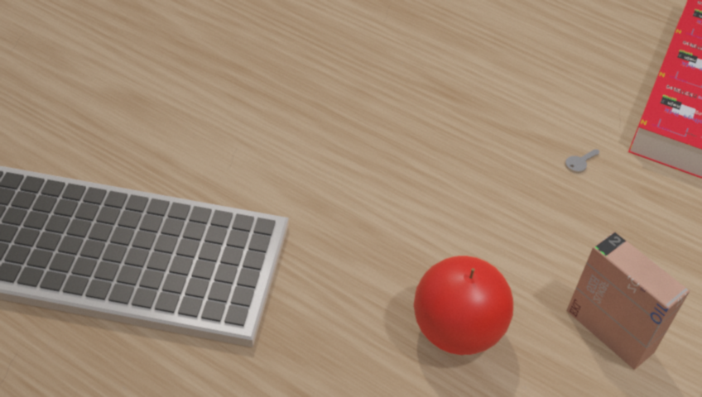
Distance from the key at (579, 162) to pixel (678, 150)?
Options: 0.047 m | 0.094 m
0.094 m

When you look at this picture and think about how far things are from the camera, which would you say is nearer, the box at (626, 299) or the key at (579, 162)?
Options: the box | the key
the box

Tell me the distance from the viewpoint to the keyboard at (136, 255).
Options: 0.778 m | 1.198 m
0.778 m

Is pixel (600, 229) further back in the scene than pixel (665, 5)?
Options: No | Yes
No

